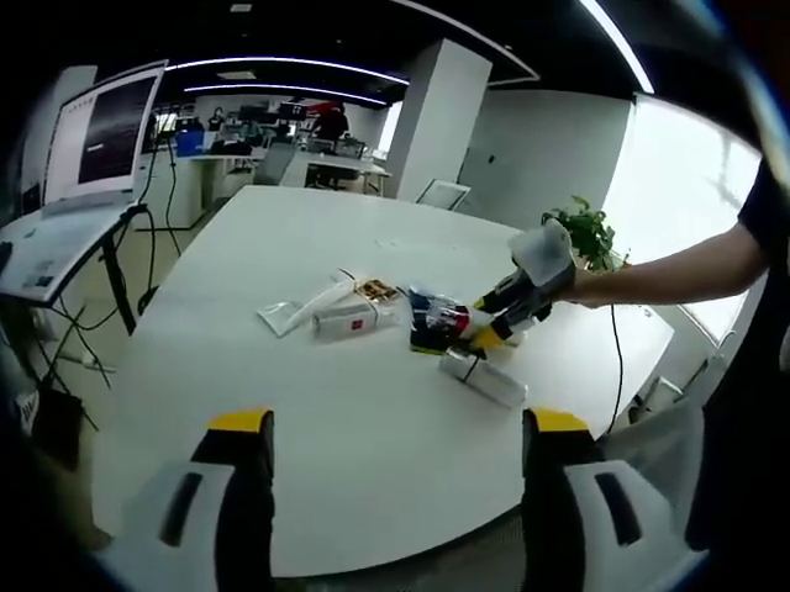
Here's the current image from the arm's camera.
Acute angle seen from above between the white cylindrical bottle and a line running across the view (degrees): 36 degrees
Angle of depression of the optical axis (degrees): 31 degrees
